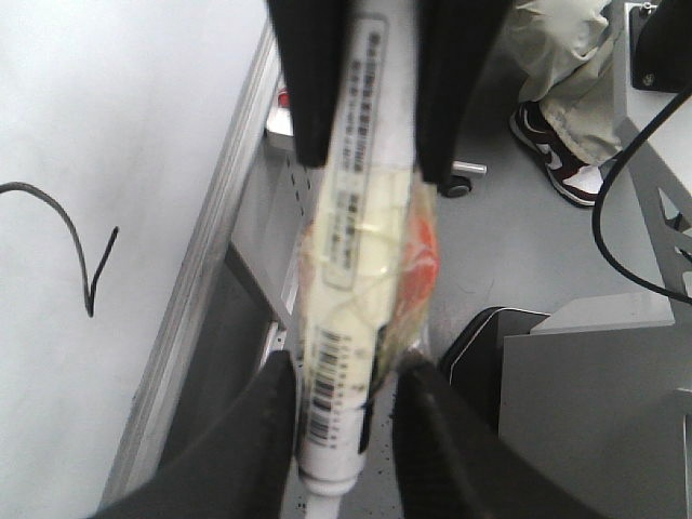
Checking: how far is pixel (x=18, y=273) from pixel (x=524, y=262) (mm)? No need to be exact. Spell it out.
One thousand eighty-nine millimetres.
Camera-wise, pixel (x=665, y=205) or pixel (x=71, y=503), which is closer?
Pixel (x=71, y=503).
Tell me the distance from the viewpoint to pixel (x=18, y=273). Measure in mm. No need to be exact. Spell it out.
Two hundred millimetres.
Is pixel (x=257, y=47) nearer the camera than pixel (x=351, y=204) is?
No.
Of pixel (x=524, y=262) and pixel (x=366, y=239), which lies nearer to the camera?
Pixel (x=366, y=239).
